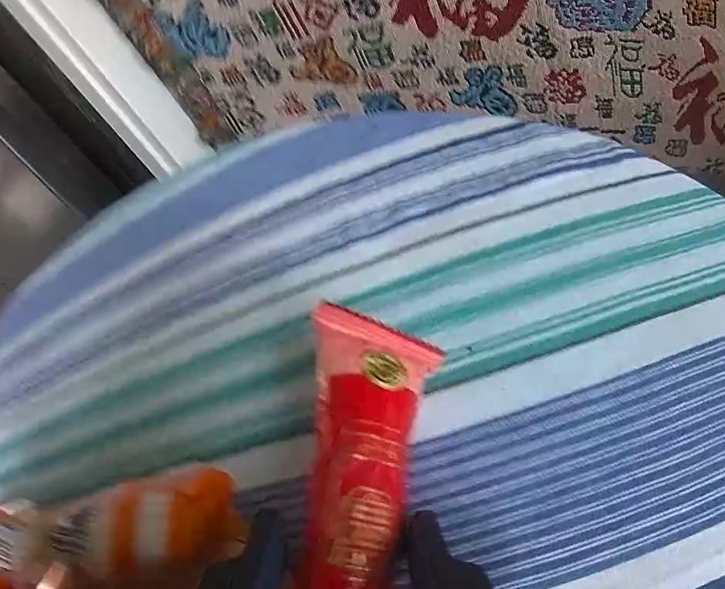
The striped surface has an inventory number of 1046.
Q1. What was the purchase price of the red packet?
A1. The price of the red packet cannot be determined from the photo.

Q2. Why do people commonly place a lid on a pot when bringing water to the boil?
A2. A lid traps heat, which helps the water boil sooner.

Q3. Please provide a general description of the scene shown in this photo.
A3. The photo looks down on a rounded surface covered in blue, green and white stripes, with a long red packet held near dark gripper fingers at the bottom edge. A blurry orange and white item lies at the lower left. Behind the surface is a beige fabric patterned with colourful characters, and a white-edged frame is visible at the upper left.

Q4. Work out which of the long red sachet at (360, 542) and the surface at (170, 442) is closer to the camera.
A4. The long red sachet at (360, 542)

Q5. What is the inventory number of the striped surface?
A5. It is 1046.

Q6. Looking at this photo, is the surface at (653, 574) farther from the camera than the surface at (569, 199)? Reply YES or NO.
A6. NO

